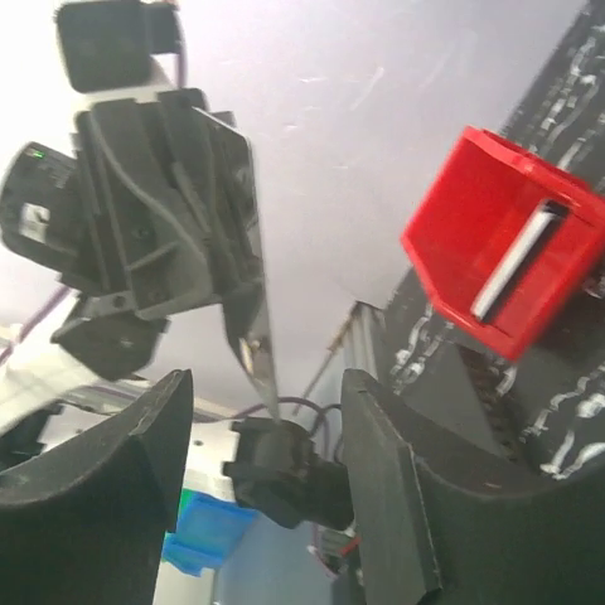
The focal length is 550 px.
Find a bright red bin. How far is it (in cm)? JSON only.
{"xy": [497, 182], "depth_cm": 48.1}
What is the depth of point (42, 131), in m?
0.659
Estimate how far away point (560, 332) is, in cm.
38.6
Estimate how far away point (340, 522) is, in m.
0.525
